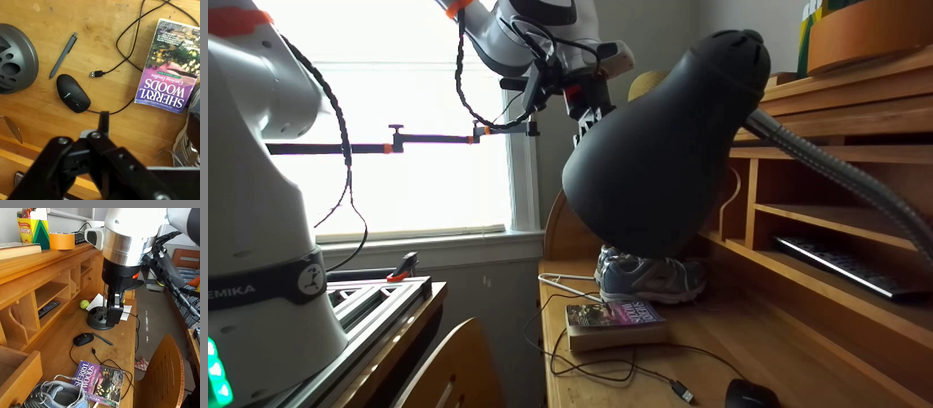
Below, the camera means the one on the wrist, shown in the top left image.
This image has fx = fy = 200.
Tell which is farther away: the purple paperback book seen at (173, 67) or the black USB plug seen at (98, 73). The more distant is the black USB plug.
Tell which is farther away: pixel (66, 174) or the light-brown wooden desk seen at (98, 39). The more distant is the light-brown wooden desk seen at (98, 39).
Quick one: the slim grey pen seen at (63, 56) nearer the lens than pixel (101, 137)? No.
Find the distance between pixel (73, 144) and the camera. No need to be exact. Approximately 12 centimetres.
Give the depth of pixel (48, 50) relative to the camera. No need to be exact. Looks like 50 centimetres.
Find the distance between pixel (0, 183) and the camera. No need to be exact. Somewhere near 49 centimetres.
